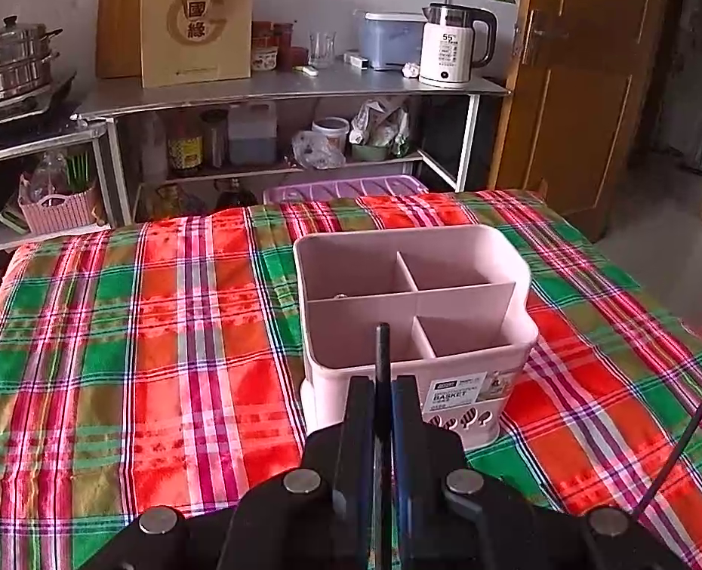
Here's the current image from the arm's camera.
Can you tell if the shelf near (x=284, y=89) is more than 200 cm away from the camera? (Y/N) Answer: N
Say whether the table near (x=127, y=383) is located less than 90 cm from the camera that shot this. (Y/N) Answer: Y
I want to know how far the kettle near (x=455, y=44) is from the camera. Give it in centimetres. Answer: ~111.2 cm
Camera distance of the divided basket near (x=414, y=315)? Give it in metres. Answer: ~0.301 m
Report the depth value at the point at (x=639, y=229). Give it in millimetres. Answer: ~2134 mm
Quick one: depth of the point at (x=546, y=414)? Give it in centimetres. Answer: ~35.2 cm
